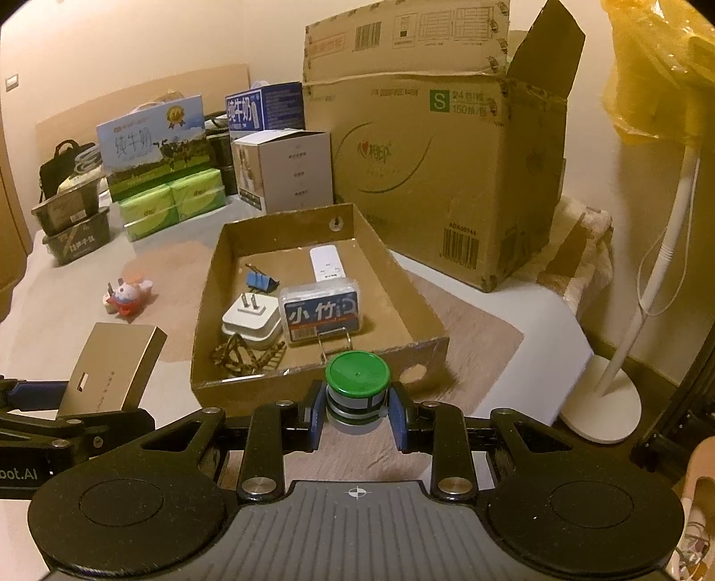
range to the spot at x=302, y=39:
1202 millimetres
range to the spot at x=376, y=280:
449 millimetres
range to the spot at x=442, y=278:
457 millimetres
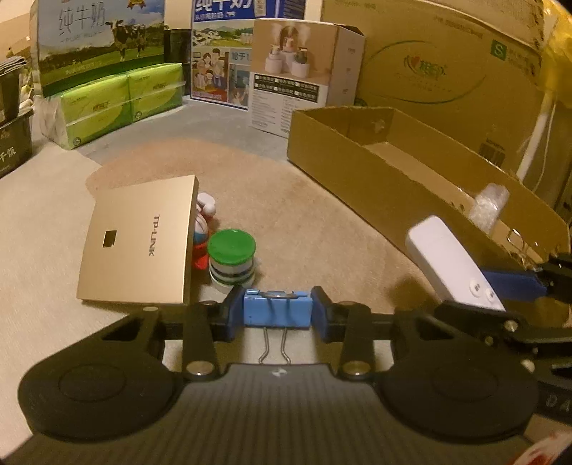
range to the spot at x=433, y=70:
320 millimetres
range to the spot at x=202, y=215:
191 millimetres
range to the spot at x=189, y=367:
60 millimetres
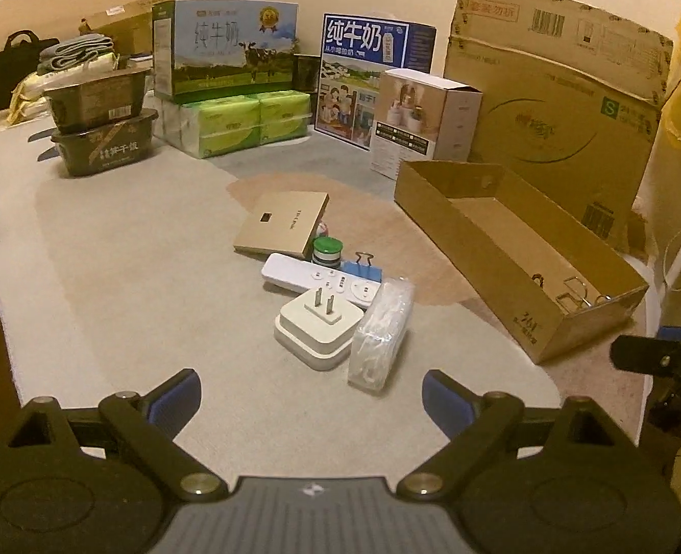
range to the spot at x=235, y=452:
234 millimetres
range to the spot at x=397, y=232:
497 millimetres
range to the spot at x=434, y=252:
470 millimetres
